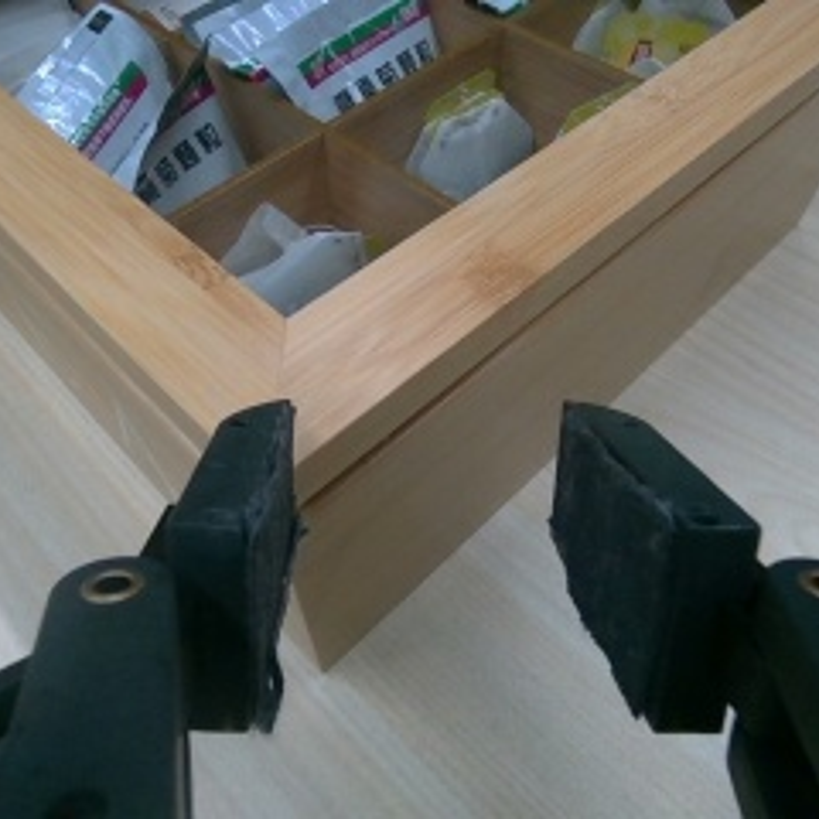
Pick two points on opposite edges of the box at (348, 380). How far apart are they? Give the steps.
True size ≈ 13.2 cm
Endpoints: (348, 114), (348, 646)
Size in pixels = 646 - 114 = 532 px
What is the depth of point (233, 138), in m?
0.208
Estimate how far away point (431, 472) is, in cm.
14.9
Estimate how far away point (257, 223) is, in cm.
17.7
